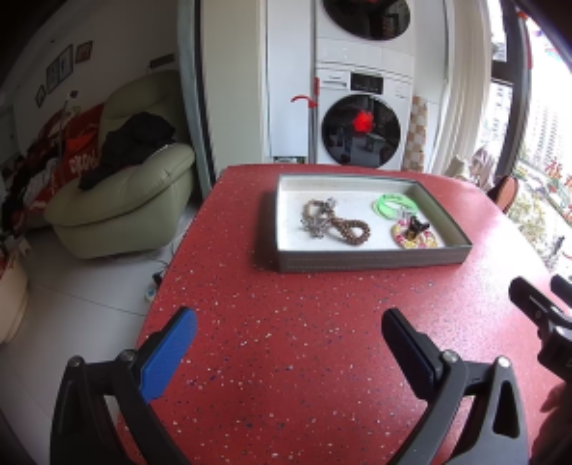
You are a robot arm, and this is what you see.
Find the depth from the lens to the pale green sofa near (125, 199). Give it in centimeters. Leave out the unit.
73.2

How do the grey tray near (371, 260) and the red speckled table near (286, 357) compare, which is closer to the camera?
red speckled table

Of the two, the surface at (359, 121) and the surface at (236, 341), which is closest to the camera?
surface at (236, 341)

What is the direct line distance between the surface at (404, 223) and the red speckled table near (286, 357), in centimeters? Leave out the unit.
27.4

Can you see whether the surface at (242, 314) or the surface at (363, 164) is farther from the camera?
surface at (363, 164)

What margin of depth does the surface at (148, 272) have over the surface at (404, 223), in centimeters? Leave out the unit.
65.3

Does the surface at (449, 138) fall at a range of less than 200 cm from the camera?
yes

